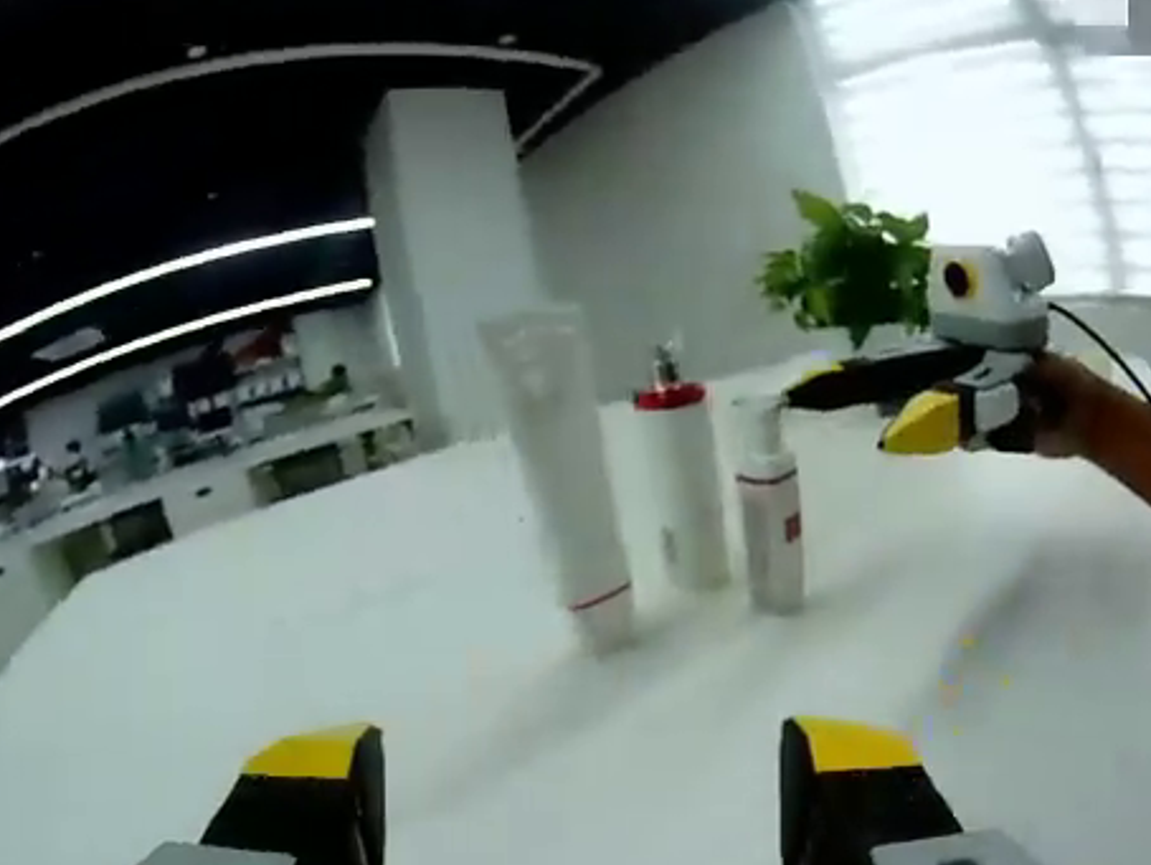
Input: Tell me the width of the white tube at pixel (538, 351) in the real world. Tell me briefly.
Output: About 4.2 centimeters.
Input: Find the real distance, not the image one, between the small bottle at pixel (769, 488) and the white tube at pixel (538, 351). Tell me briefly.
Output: Looks like 13.7 centimeters.
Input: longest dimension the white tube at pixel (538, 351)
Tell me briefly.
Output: About 18.3 centimeters.
